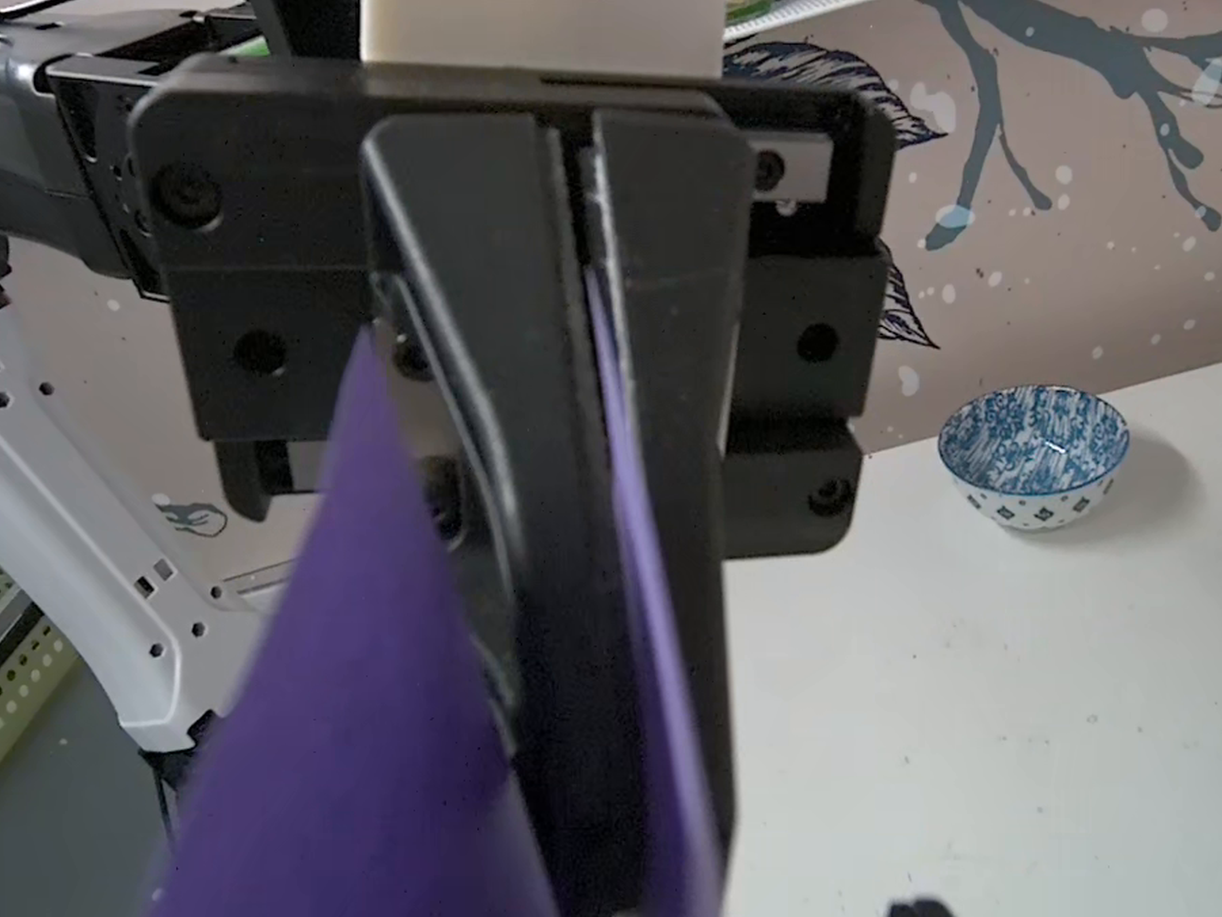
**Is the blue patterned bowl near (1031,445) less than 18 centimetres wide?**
Yes

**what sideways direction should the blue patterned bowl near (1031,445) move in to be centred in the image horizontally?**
Left

